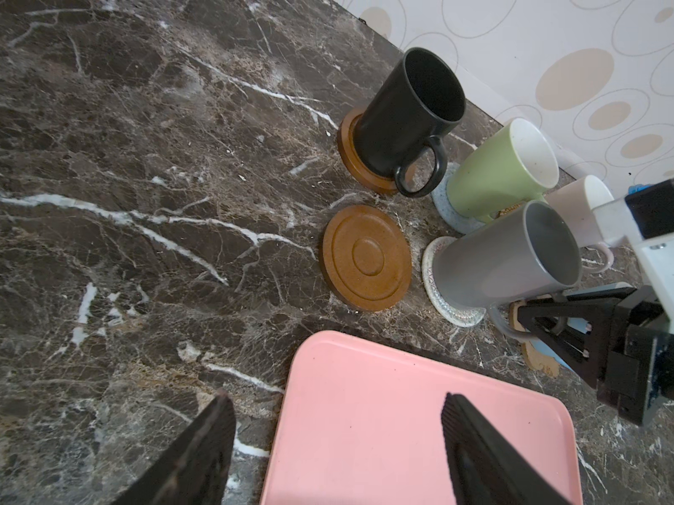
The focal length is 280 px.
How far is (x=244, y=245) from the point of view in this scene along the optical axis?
0.836ft

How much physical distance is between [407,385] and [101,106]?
361mm

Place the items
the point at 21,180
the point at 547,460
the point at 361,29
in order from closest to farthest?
the point at 21,180, the point at 547,460, the point at 361,29

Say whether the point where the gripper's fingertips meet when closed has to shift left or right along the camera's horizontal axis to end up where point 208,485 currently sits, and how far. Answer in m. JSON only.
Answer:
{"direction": "left", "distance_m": 0.036}

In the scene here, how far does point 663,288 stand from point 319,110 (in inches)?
13.23

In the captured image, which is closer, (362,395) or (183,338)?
(183,338)

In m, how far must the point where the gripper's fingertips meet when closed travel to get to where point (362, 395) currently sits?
0.181

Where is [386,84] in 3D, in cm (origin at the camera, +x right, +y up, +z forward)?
(4.9, 15.6, 28.1)

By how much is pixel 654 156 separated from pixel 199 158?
0.842m

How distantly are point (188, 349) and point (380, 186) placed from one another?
0.809 ft

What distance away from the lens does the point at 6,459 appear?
162 mm

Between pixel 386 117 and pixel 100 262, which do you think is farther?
pixel 386 117

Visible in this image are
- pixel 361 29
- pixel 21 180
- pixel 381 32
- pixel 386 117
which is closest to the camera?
pixel 21 180

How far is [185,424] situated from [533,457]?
37.6 cm

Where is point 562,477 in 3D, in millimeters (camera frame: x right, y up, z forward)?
(271, -254, 339)

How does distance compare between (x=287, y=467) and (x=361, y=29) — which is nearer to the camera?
(x=287, y=467)

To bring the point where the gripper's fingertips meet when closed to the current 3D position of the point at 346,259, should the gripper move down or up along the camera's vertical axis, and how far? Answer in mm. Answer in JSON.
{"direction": "up", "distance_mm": 44}

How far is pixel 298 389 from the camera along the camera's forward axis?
236 mm

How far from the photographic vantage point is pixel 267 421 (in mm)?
223

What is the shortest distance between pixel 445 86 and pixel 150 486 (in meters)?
0.354

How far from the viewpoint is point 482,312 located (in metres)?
0.355

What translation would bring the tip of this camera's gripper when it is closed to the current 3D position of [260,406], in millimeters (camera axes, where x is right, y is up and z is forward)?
(-60, -63, 129)

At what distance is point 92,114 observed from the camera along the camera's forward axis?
0.231 metres

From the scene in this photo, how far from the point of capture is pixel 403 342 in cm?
29.9

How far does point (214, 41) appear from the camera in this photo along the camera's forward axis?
0.992 feet

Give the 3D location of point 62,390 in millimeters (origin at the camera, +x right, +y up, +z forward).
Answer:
(-174, -82, 180)

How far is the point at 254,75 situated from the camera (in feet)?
1.026
